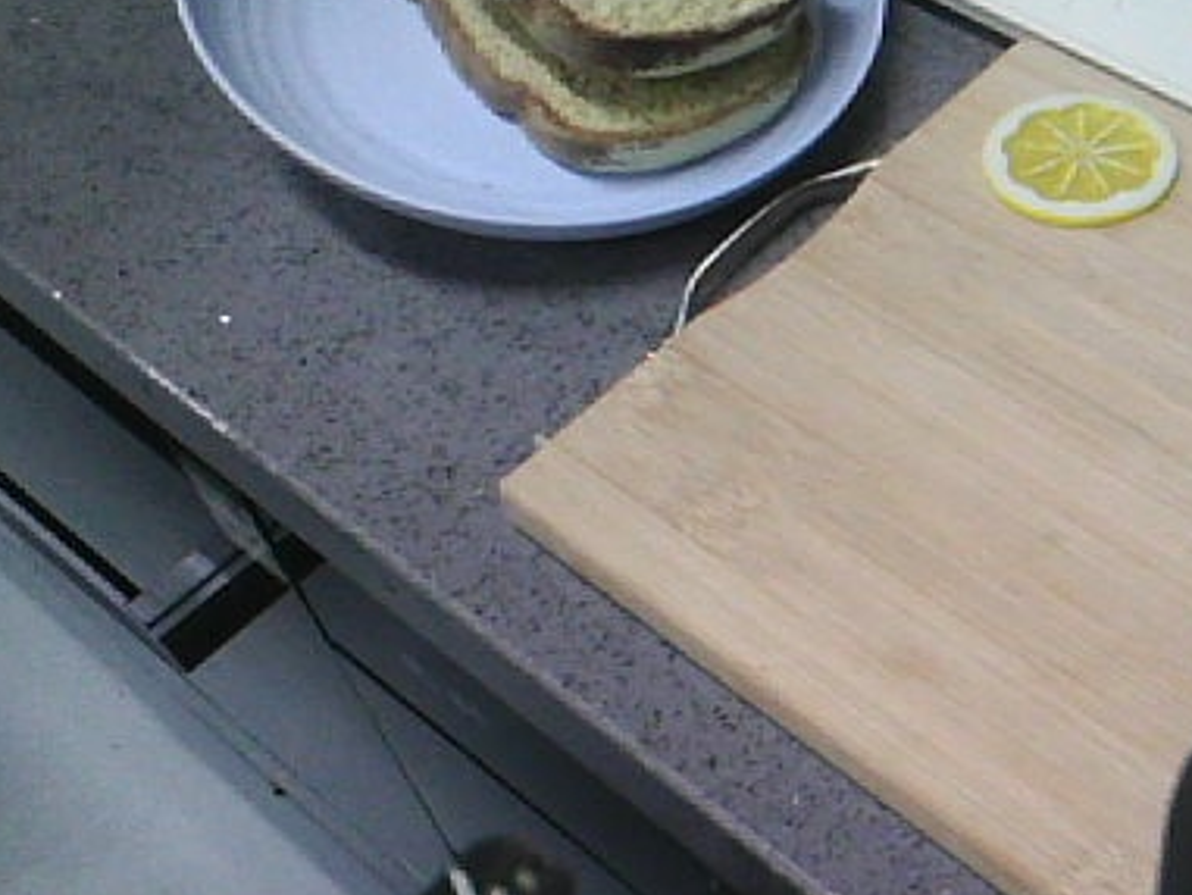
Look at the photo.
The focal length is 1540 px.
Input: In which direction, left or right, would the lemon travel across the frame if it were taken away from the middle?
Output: Right
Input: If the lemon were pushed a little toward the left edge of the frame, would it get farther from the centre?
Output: No
